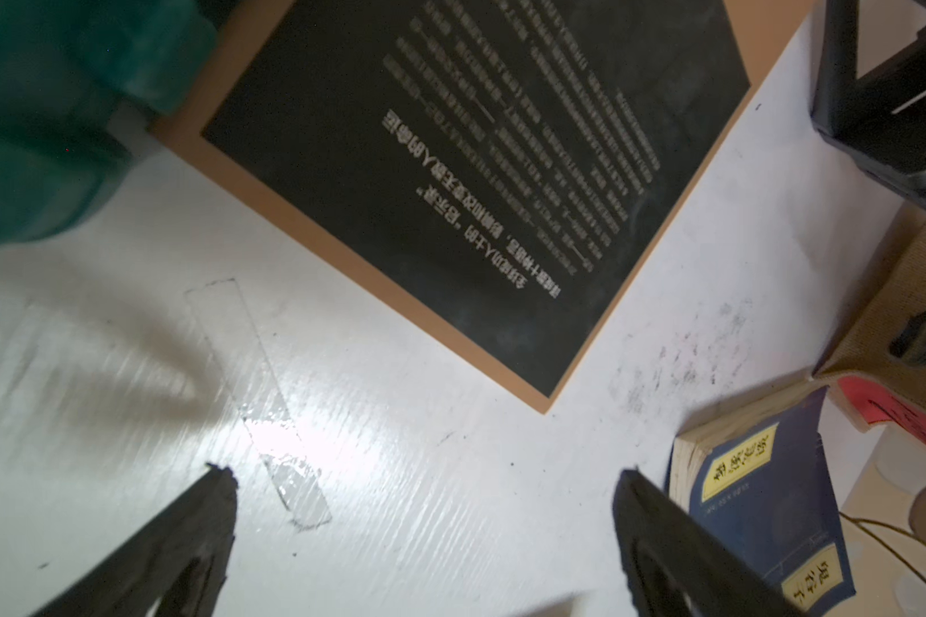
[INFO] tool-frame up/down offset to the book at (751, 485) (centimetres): down by 15.5
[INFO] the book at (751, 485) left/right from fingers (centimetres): right by 22.8
